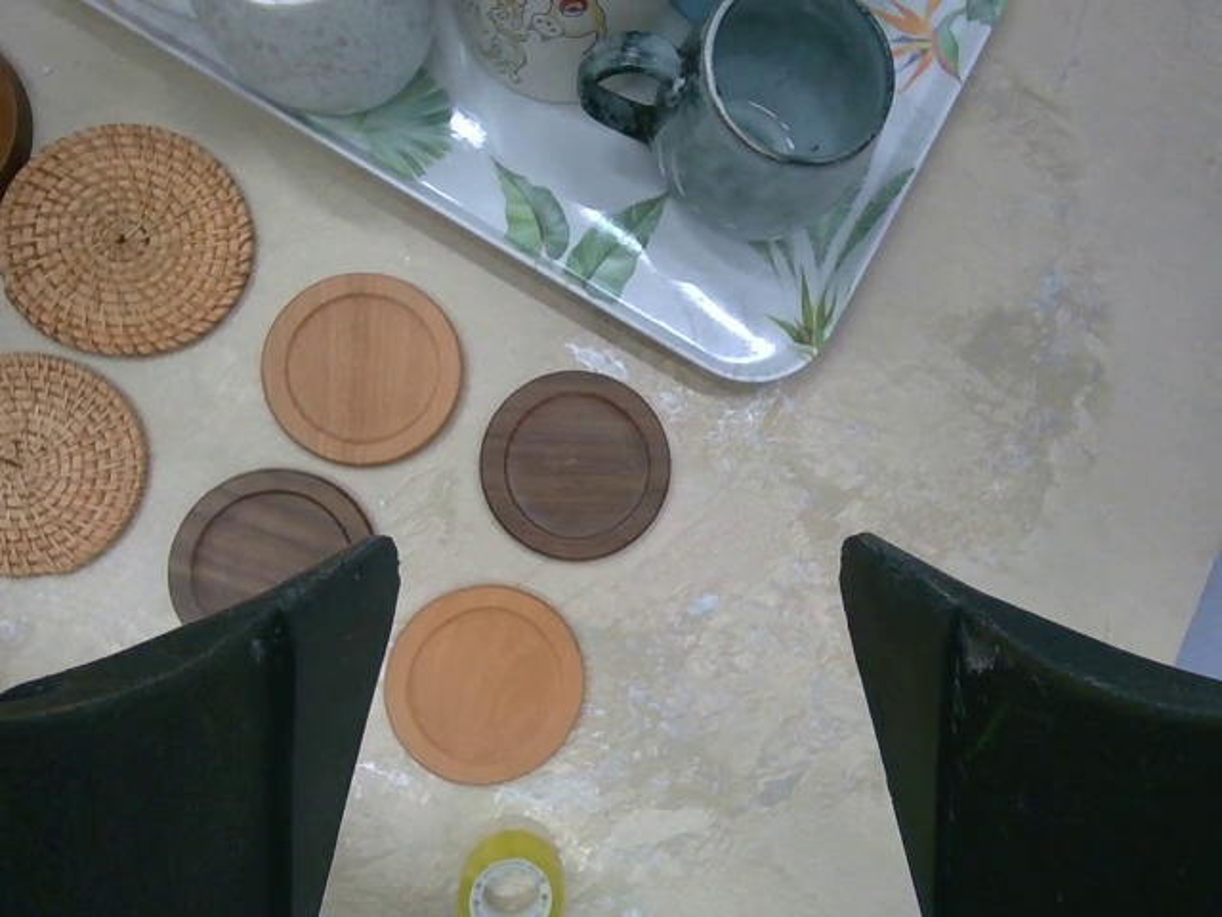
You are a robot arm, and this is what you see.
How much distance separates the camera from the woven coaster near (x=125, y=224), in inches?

13.2 inches

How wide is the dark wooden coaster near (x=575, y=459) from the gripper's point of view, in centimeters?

8.9 centimeters

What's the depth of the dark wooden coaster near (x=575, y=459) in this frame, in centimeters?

35.7 centimeters

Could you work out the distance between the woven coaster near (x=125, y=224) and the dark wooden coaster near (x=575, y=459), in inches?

9.1 inches

